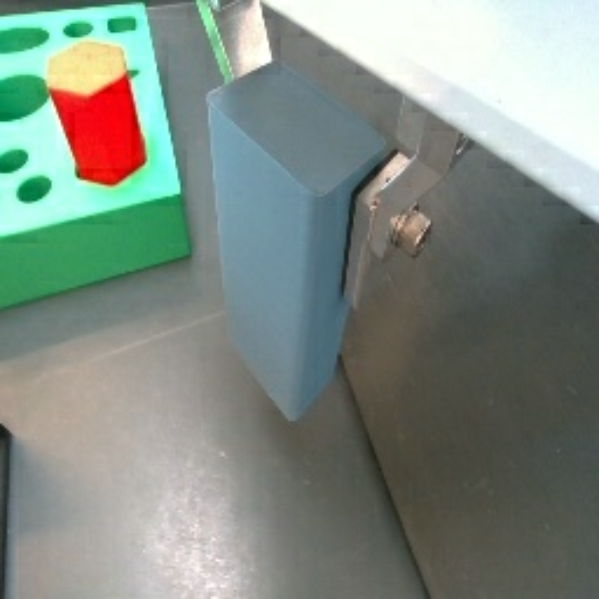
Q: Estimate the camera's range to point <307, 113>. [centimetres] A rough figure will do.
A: approx. 11 cm
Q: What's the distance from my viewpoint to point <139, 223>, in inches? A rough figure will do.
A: approx. 10 in
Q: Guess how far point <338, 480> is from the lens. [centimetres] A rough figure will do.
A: approx. 22 cm
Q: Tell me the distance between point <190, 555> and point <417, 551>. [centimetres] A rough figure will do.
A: approx. 12 cm
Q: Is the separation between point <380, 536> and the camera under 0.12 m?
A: no
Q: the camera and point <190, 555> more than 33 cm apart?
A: no
